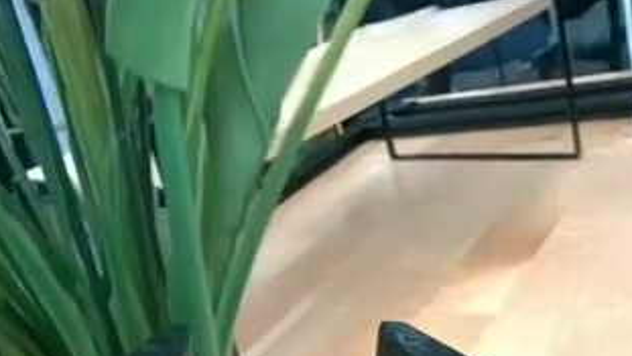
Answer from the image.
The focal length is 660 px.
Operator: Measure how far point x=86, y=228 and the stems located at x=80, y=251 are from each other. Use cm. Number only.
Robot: 0.5
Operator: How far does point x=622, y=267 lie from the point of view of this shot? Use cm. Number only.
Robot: 42.8
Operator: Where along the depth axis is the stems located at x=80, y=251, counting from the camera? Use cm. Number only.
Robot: 12.2
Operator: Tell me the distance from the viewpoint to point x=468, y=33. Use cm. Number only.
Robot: 49.1
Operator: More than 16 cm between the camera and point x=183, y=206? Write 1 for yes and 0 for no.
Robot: 0
